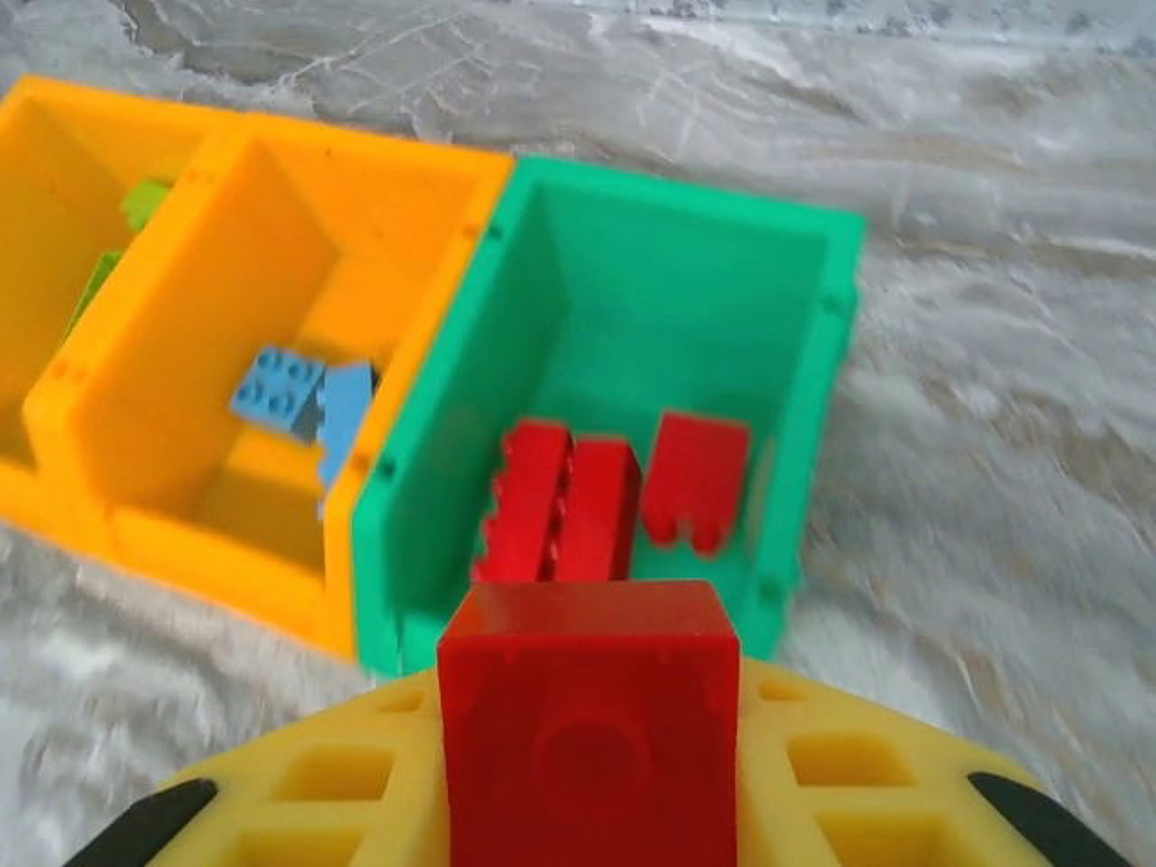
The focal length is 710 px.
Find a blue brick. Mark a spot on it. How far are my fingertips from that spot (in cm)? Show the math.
Where the fingertips would meet: at (588, 701), depth ≈ 9.3 cm
Blue brick: at (275, 398), depth ≈ 28.9 cm
Ahead = object depth - fingertip depth = 28.9 - 9.3 = 19.6 cm
Right of the fingertips ≈ -12.6 cm
Down from the fingertips ≈ -5.0 cm
Total distance = √(ahead² + right² + down²) = √(19.6² + (-12.6)² + (-5.0)²) = 23.8 cm
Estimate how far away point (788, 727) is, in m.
0.072
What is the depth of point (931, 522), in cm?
25.7
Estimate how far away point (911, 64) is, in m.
0.345
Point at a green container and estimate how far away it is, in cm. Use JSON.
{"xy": [624, 297], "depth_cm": 28.4}
